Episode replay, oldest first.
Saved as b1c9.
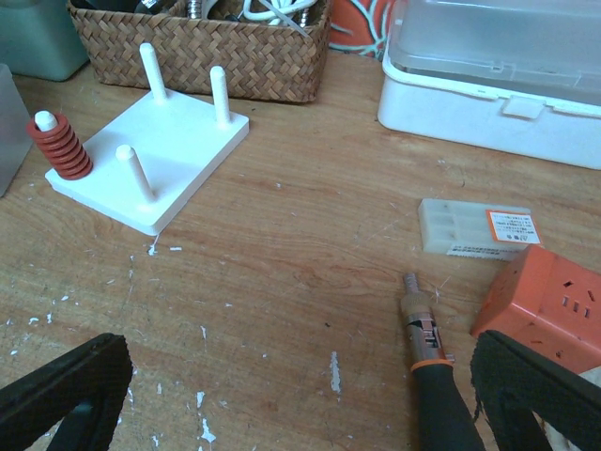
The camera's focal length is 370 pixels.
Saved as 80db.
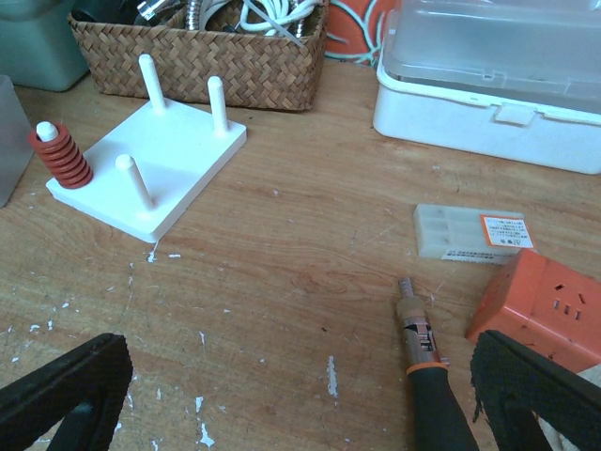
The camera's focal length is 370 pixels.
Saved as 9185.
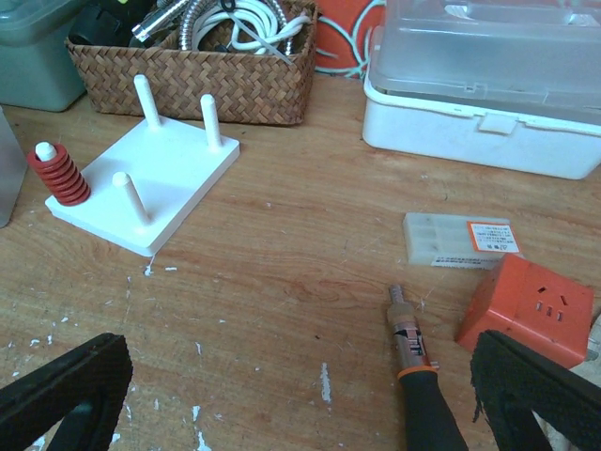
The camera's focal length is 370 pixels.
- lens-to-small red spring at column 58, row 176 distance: 305 mm
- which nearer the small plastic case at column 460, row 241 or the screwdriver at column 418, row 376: The screwdriver
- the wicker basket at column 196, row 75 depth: 389 mm
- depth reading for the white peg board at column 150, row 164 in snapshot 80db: 348 mm
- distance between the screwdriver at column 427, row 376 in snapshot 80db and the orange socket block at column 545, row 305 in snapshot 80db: 86 mm
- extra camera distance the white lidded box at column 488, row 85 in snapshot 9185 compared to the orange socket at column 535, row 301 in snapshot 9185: 101 mm
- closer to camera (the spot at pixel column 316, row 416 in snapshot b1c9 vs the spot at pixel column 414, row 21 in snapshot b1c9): The spot at pixel column 316, row 416 in snapshot b1c9
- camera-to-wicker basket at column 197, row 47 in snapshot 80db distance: 369 mm
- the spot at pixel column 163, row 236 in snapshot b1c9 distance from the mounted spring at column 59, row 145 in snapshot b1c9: 108 mm
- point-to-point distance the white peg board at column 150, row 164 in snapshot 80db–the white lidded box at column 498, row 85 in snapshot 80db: 334 mm
